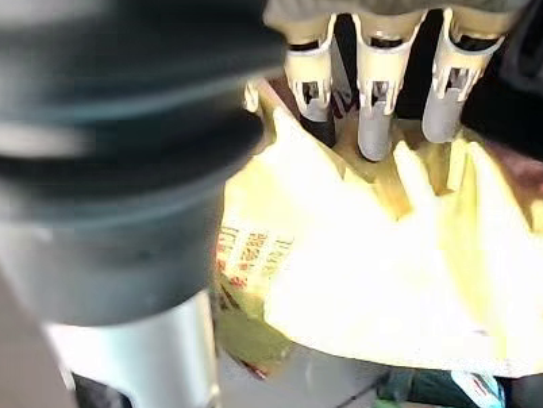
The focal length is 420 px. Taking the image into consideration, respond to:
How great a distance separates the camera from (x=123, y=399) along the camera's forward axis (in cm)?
7.2

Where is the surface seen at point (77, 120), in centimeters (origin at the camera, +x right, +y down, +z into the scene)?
(-2.2, -0.9, 5.2)

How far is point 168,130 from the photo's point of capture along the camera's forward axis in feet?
0.19

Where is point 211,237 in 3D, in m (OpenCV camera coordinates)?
(-0.010, 0.005, 0.070)

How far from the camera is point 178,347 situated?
7.2cm

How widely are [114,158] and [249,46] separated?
0.02 m

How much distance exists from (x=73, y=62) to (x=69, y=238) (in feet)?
0.07

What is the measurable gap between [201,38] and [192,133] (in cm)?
1.2

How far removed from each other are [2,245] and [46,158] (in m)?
0.01

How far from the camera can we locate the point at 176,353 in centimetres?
7.2

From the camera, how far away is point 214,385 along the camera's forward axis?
0.08 metres

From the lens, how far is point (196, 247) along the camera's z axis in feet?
0.22

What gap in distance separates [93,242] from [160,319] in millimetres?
17

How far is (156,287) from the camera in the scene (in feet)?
0.21

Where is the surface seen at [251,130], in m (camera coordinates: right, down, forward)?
(-0.003, -0.011, 0.067)

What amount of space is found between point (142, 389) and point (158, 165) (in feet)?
0.13

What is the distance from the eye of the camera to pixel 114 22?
0.158 ft

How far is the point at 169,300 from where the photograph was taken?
0.07 meters
